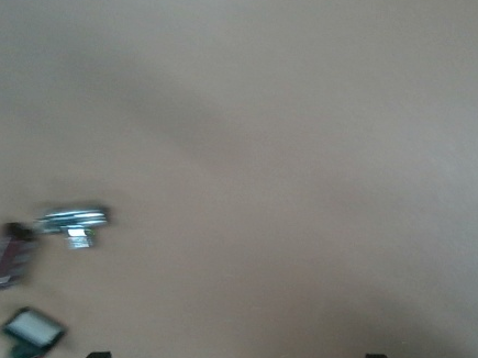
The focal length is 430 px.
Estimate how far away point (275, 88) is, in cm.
35.1
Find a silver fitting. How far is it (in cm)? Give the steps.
Position in the image: (75, 222)
Edges: (71, 207), (71, 247)
Apparent size = 247 - 207 = 40 px
Actual size ≈ 3.7 cm
Depth = focal length × actual size / apparent size = 430 × 3.7 / 40 = 39.8 cm
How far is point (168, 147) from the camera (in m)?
0.37
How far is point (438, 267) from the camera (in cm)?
38.6
